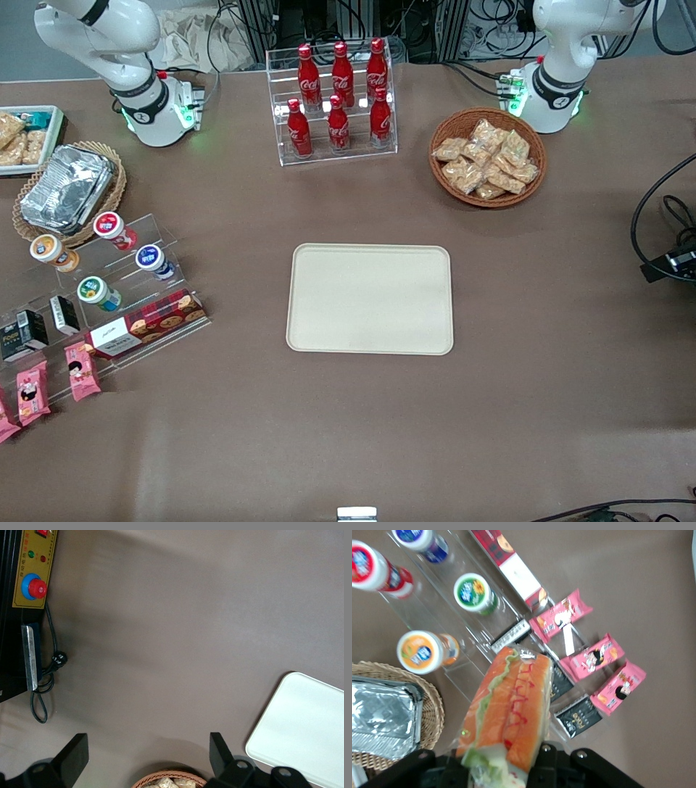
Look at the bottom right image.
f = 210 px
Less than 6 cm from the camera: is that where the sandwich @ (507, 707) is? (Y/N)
N.

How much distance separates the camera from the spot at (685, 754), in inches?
About 20.2 in.

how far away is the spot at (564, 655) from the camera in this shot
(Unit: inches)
About 19.3 in.

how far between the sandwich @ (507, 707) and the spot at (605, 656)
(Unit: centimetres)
About 35.6 cm.

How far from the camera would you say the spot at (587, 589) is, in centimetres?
About 47.8 cm.

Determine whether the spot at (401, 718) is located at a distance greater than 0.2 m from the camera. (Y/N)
Y.

